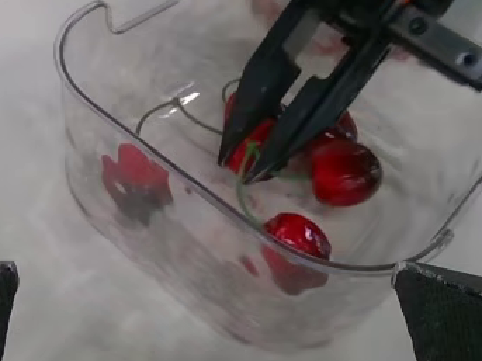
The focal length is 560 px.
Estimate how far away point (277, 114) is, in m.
0.24
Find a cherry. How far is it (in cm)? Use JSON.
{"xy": [346, 172], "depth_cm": 24.4}
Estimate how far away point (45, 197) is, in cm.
25.3
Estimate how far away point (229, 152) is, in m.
0.25
